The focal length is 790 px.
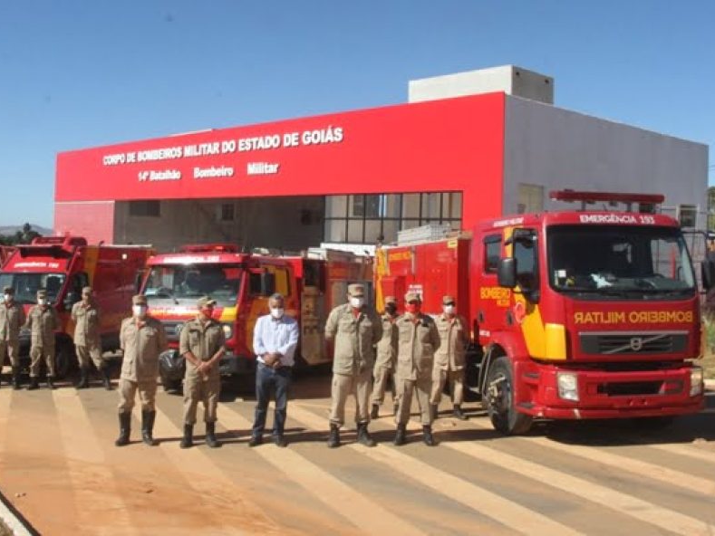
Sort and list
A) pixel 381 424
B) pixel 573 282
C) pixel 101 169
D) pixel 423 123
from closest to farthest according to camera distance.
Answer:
pixel 573 282 < pixel 381 424 < pixel 423 123 < pixel 101 169

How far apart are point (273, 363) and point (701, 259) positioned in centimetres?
534

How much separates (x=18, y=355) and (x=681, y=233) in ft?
35.5

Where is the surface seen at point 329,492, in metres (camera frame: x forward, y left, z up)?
(7.24, 0.26, -2.04)

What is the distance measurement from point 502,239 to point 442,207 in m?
13.3

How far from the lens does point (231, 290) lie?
42.3ft

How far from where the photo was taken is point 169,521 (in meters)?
6.22

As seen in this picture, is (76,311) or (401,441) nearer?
(401,441)

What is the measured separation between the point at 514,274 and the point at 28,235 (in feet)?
49.8

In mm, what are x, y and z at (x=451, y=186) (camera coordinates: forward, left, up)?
(21560, -2561, 2229)

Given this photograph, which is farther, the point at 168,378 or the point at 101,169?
the point at 101,169

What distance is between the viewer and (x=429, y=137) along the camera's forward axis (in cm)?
2216

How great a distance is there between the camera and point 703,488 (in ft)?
24.2

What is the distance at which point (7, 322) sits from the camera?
13.6 m

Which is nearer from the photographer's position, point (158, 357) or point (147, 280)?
point (158, 357)

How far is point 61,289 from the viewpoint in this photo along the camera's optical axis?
585 inches

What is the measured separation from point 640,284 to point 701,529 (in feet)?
11.1

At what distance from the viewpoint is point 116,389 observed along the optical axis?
13.8 meters

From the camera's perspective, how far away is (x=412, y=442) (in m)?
9.52

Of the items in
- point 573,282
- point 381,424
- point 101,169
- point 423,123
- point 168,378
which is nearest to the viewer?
point 573,282

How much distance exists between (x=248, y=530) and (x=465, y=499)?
2026 millimetres

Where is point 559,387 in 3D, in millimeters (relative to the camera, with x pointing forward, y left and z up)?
(8718, -2223, -1321)

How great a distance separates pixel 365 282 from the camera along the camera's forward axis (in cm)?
1608
